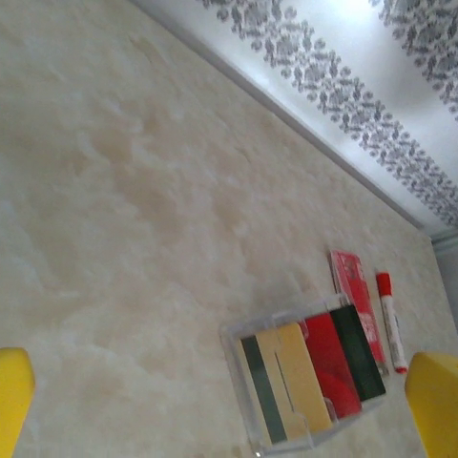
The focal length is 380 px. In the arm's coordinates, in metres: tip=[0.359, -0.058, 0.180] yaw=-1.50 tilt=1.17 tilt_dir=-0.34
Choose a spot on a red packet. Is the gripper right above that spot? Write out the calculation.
Red packet: at (348, 274)
Where the gripper would land: (2, 413)
Offset right in the image: about 0.370 m
Offset up in the image: about 0.193 m
Image right, in the arm's axes = (cos(yaw), sin(yaw)) = (cos(-1.50), sin(-1.50)) = (0.071, -0.997)
Image up, in the arm's axes = (-sin(yaw), cos(yaw)) = (0.997, 0.071)
Move = offset right * image right + offset up * image up = 0.370 * (0.071, -0.997) + 0.193 * (0.997, 0.071) = (0.219, -0.355) m
Goal = tip + move = (0.359, -0.058) + (0.219, -0.355) = (0.578, -0.413) m
Length of the move = sqrt(0.219^2 + (-0.355)^2) = 0.417 m
Lined up (within 0.02 m)? 0.417 >= 0.02, so no
